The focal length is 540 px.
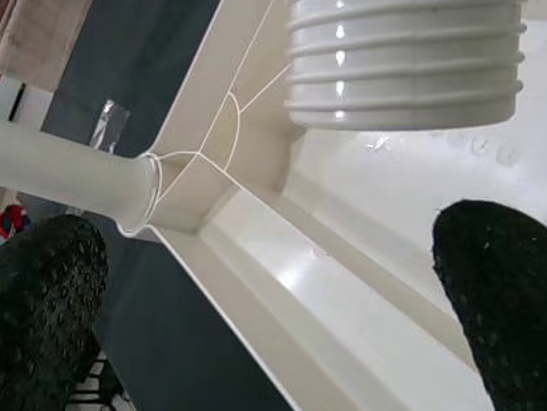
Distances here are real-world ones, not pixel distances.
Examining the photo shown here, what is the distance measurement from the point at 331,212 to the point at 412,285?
54 millimetres

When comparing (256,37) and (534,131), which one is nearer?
(534,131)

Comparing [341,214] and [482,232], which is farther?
[341,214]

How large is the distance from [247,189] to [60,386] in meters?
0.18

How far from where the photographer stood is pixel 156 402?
0.31 metres

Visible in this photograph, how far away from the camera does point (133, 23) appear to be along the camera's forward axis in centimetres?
48.2

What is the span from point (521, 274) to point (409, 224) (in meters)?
0.14

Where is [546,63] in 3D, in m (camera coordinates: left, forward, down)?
(-0.093, 0.189, -0.049)

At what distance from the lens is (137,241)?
0.37 metres

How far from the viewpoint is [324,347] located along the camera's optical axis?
22.3cm

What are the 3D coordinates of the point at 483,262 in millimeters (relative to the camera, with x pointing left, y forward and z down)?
(-32, 86, 9)

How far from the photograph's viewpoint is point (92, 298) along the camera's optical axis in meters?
0.10

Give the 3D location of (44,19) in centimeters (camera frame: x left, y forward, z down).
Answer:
(43.7, 98.3, -35.5)

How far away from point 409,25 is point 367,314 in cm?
14.9

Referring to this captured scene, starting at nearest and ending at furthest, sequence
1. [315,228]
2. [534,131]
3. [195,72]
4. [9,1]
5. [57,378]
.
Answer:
[57,378]
[534,131]
[315,228]
[195,72]
[9,1]

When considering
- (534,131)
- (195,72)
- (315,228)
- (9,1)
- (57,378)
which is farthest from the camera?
(9,1)

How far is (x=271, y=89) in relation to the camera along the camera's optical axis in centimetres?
26.1

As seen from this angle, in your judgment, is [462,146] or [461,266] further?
[462,146]

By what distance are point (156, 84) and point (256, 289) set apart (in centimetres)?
21.8

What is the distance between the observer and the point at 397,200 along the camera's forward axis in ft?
0.73

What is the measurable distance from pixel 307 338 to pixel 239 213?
0.09m

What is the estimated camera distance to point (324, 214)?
0.25 m

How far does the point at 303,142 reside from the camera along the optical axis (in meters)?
0.27
